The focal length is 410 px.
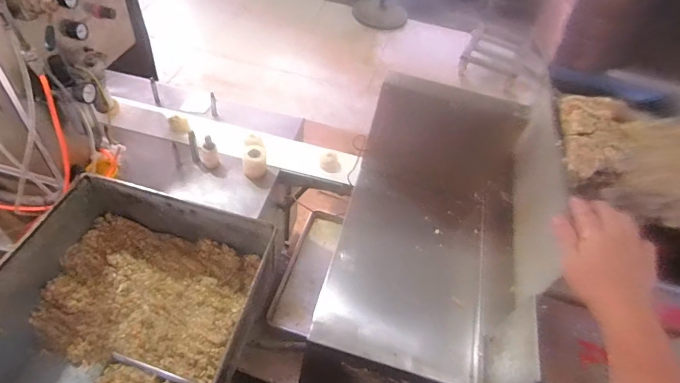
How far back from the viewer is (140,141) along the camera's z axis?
1.240 m

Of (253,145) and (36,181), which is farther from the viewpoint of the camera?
(253,145)

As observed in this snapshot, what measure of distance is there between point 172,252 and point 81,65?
0.528 m

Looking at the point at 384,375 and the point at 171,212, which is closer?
the point at 384,375

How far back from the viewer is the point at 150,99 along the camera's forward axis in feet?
4.597

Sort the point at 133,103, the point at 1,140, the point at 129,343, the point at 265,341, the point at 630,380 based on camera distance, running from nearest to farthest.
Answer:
the point at 630,380
the point at 129,343
the point at 1,140
the point at 133,103
the point at 265,341

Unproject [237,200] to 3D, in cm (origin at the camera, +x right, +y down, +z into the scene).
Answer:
(-29.5, 2.6, 115.5)

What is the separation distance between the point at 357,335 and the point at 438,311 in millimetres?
173

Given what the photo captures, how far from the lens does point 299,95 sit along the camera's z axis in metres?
2.736

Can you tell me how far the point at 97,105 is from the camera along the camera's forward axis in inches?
43.42

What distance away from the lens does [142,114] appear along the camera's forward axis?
52.32 inches

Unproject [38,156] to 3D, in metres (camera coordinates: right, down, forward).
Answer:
(-0.748, -0.086, 0.987)

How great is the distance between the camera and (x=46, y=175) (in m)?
1.012

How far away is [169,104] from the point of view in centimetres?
142.1

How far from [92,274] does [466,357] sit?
0.760 metres

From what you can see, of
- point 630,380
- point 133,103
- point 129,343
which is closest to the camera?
point 630,380

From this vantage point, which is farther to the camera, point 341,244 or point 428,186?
point 428,186

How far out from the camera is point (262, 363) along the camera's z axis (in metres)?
1.516

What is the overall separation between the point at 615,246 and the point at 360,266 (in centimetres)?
42.3

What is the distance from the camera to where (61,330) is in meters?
0.795

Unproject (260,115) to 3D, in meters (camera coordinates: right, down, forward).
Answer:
(-0.278, -0.265, 1.415)

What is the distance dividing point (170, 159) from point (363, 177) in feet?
2.291

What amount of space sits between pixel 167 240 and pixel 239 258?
17.8cm
